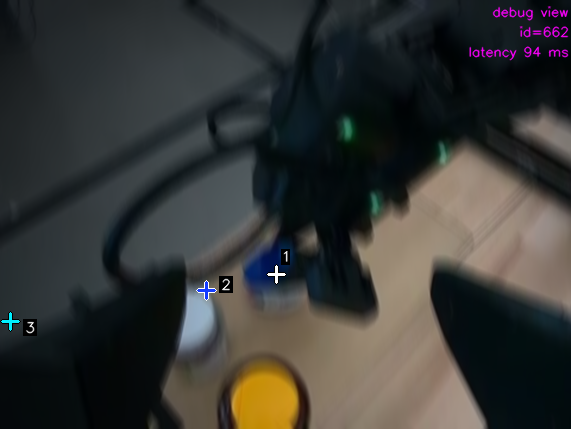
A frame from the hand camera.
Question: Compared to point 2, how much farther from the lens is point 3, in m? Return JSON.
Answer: {"result_m": 0.821}

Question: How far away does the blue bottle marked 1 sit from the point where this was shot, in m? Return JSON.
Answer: {"result_m": 0.354}

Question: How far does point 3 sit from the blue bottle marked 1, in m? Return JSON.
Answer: {"result_m": 1.326}

